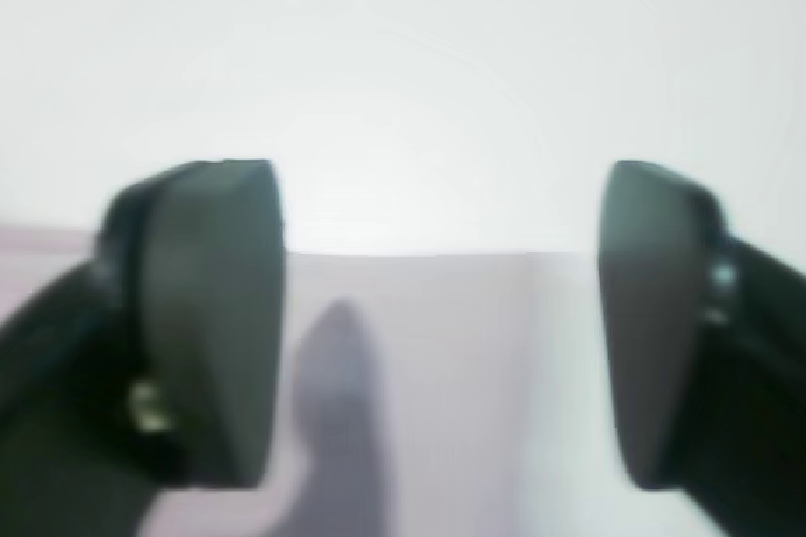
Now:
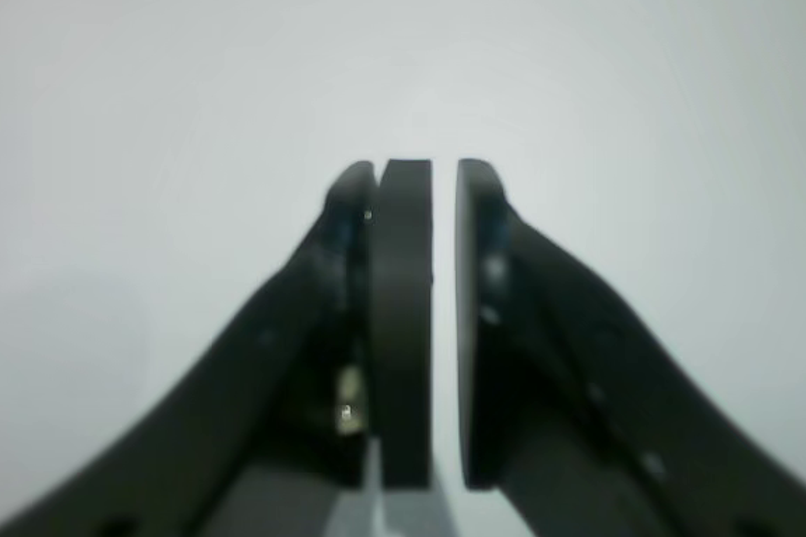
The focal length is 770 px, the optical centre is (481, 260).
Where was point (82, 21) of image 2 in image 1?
[329, 279]
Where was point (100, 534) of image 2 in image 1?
on the gripper
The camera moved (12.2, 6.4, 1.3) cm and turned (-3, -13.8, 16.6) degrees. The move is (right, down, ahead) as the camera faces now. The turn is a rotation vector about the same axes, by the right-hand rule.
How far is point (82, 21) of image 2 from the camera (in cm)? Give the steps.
Same point in image 1: (329, 279)
Lens distortion: small
With the camera's turn undone = (329, 279) rotated by (3, 13.8, -16.6) degrees = (520, 254)
Disparity in x = 520 − 82 = 438 px
Pixels from centre = 520 − 481 = 39 px
Depth = (focal length × move right − pixels from centre × move ahead) ÷ disparity = (770 × 12.2 − 39 × 1.3) ÷ 438 = (9394 − 50.7) ÷ 438 = 9343.3 ÷ 438 = 21.3 cm
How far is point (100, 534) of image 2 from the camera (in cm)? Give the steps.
Same point in image 1: it moves with the camera, so can't triangulate
Depth ≈ 5.6 cm
